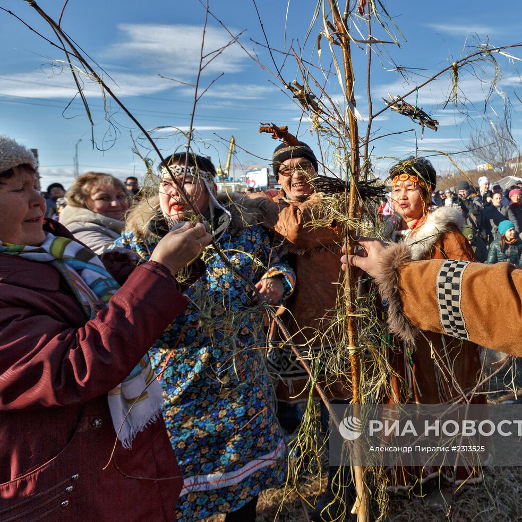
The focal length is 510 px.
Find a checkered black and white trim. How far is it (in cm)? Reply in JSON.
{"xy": [451, 298], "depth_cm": 126.0}
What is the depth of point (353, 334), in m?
1.26
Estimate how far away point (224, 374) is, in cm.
170.6
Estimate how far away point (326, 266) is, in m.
2.21
